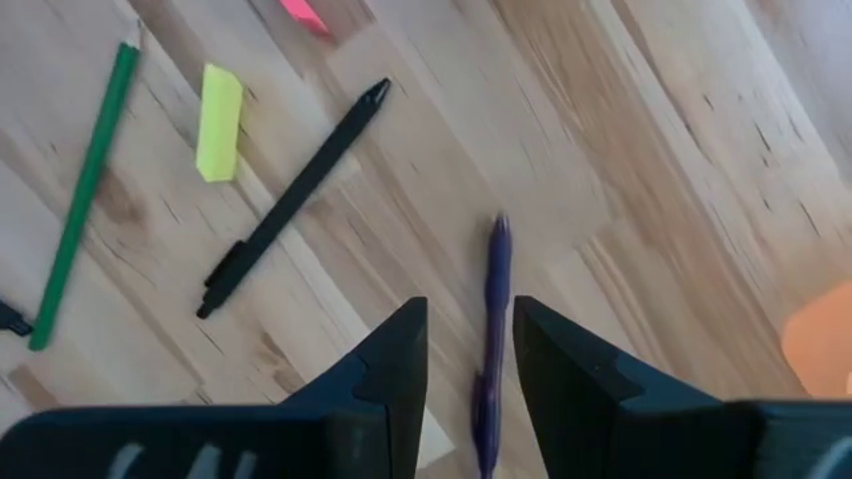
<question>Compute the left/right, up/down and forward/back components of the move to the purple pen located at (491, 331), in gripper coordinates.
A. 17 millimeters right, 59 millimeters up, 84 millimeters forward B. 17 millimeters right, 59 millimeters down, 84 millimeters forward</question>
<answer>B</answer>
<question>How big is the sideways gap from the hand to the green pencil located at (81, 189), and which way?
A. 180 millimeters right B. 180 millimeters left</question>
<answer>B</answer>
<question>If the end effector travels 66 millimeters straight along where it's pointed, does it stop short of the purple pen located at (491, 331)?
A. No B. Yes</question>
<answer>B</answer>
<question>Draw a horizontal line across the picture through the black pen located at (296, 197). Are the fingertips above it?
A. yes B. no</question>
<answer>B</answer>
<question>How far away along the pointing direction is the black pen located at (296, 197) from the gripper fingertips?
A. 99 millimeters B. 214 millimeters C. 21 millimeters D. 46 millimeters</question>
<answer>A</answer>
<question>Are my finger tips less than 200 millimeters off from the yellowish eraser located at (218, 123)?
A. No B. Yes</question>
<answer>B</answer>
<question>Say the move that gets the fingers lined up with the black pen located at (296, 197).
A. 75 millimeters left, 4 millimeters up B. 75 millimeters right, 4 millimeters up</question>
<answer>A</answer>
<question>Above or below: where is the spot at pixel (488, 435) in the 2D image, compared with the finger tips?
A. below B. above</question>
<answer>A</answer>
